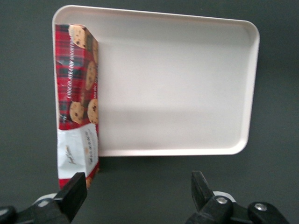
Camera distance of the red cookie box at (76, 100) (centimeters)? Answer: 24.1
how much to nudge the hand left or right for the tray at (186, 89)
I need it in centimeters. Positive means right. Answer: 8.4
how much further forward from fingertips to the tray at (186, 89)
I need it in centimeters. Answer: 20.3
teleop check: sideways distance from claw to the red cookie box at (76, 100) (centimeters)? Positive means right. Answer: -8.6
